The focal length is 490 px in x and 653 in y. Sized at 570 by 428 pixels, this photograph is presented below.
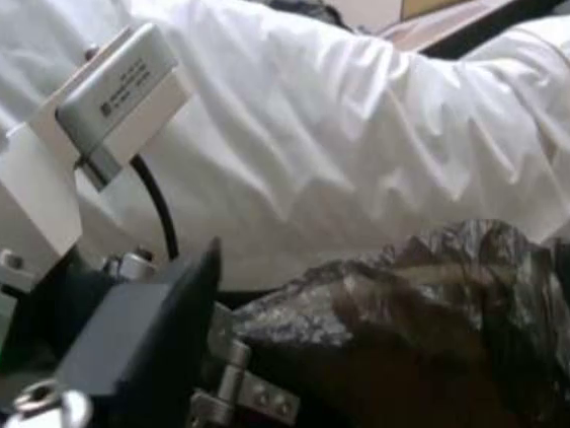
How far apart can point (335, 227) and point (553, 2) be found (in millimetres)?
456

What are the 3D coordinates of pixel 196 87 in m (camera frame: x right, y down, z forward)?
(-0.091, -0.098, 0.541)

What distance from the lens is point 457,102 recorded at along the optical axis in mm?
607

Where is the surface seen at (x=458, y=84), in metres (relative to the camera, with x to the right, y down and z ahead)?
(0.222, -0.124, 0.616)

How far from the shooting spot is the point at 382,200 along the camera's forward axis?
58.2cm

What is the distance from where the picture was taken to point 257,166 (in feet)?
1.792

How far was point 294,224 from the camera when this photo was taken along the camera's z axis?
57.0 centimetres

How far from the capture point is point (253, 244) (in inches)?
22.57

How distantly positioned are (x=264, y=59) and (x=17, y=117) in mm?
244

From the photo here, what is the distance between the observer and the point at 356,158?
56.8 centimetres

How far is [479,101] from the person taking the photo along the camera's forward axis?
24.19 inches

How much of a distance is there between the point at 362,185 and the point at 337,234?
53 millimetres

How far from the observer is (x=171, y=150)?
1.741 ft

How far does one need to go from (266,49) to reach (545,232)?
15.54 inches
